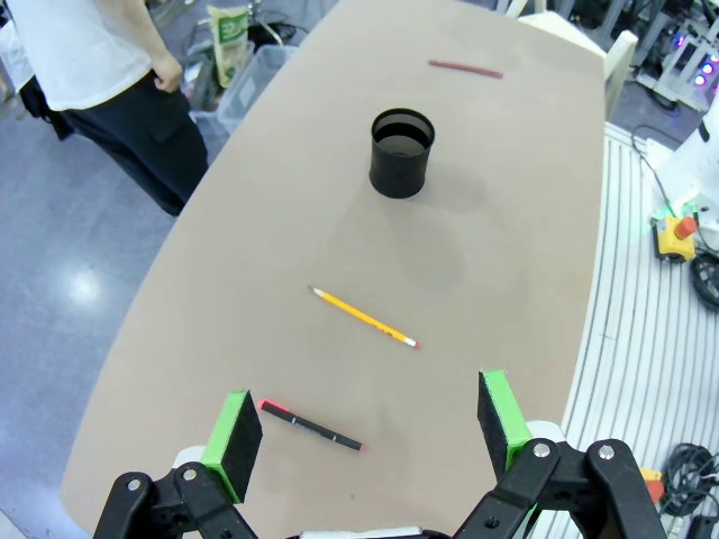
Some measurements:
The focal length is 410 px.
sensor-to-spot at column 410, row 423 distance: 468 millimeters
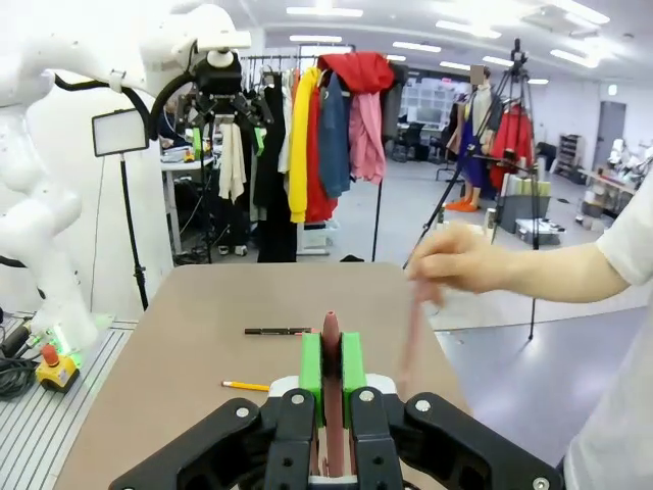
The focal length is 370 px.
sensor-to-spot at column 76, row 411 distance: 609 millimeters
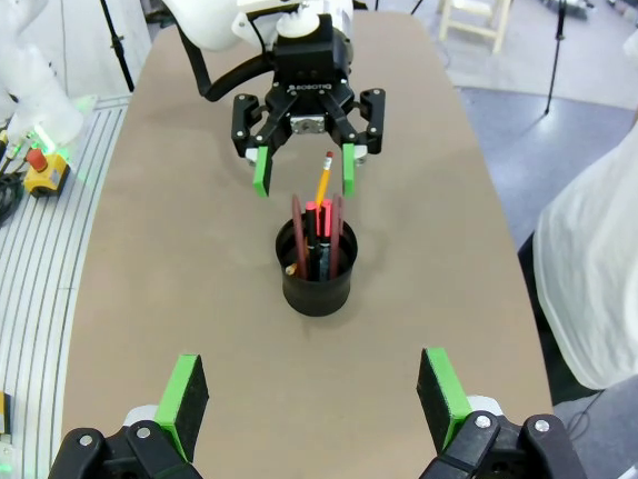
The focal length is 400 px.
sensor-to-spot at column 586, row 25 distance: 2723 millimeters
